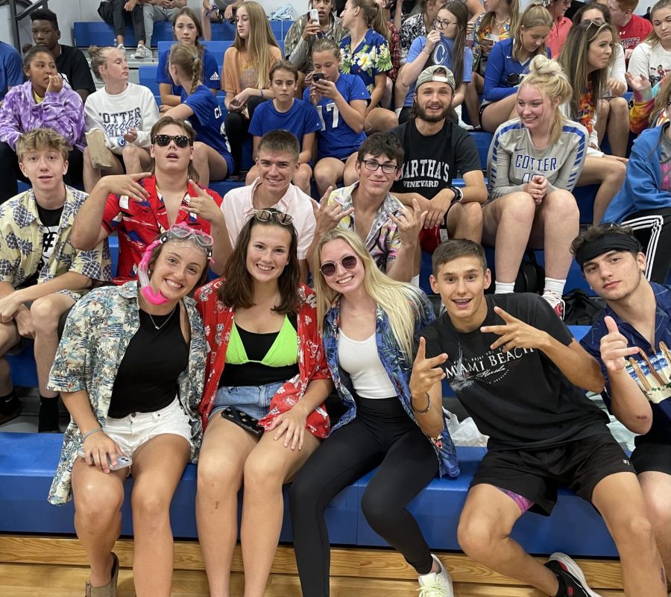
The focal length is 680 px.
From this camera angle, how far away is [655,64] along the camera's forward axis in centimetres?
374

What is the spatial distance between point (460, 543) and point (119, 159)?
103 inches

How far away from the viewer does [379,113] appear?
3791mm

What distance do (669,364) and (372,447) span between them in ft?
2.83

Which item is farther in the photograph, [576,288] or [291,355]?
[576,288]

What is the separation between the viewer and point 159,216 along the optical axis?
8.07 feet

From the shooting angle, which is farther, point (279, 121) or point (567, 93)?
point (279, 121)

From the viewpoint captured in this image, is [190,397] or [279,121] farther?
[279,121]

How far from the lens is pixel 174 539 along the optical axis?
207 cm

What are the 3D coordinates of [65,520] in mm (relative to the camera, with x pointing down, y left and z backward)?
(679, 824, -2064)

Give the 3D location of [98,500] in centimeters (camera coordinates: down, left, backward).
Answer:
(53, 62, -177)

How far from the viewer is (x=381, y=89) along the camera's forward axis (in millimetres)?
3971

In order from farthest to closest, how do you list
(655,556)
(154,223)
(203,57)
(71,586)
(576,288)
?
(203,57) → (576,288) → (154,223) → (71,586) → (655,556)

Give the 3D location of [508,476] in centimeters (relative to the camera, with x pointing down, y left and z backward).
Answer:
(49, -48, -186)

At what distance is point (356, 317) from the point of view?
208 centimetres

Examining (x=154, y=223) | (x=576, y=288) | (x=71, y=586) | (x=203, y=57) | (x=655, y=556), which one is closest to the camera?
(x=655, y=556)

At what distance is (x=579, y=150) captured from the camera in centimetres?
282

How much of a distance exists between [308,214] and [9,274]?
1.15 metres

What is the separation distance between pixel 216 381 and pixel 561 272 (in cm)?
145

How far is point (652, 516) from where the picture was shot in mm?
1764

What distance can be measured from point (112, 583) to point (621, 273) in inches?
64.6

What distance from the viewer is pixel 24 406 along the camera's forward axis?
2.60 meters

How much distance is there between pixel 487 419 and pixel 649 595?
0.58m
